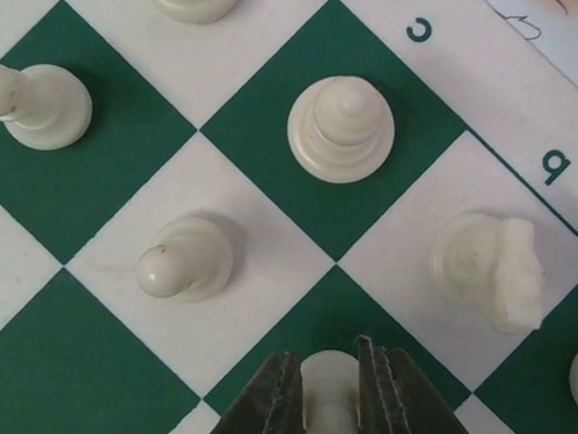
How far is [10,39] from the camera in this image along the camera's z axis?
0.349ft

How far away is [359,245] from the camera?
4.11 inches

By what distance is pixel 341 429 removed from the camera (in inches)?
3.80

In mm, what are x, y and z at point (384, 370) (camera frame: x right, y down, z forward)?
(15, 24, 84)

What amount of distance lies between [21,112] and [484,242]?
0.261ft

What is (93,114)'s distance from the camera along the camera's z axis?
0.106 meters

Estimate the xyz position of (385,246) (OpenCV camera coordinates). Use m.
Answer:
(0.019, 0.006, 0.104)

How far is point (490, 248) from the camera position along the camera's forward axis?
82 mm

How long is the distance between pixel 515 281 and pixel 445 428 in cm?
2.4

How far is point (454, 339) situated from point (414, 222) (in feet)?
0.079

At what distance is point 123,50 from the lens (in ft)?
0.345

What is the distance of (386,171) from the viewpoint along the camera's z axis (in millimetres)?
104

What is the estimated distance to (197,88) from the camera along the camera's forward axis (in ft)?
0.344

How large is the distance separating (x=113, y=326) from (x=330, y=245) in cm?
4.5

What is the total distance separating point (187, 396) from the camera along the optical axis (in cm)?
10.7

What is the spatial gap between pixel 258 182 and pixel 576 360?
0.071m

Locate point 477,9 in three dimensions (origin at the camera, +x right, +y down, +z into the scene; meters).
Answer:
(0.037, -0.041, 0.102)

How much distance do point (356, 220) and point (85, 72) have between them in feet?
0.196
